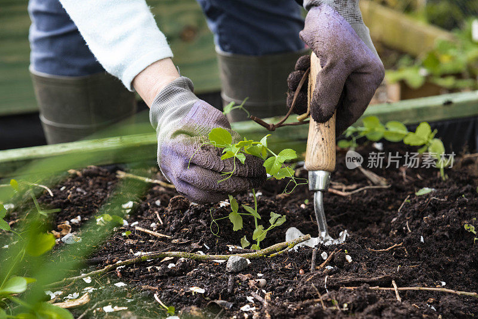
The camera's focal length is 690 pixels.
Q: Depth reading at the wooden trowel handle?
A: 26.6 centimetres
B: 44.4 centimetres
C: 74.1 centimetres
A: C
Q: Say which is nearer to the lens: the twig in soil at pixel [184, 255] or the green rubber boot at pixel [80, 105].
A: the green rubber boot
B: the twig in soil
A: B
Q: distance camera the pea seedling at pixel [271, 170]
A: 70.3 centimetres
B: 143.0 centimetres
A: A
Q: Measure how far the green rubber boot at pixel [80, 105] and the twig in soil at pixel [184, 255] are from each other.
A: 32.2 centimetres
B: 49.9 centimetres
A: B
